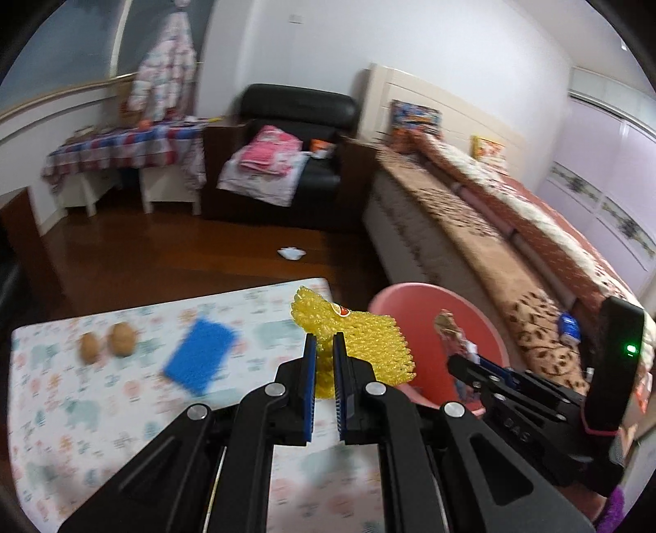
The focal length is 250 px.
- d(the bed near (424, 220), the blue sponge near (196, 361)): 83.5 centimetres.
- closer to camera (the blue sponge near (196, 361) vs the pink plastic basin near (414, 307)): The blue sponge.
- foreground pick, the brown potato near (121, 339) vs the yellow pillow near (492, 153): The brown potato.
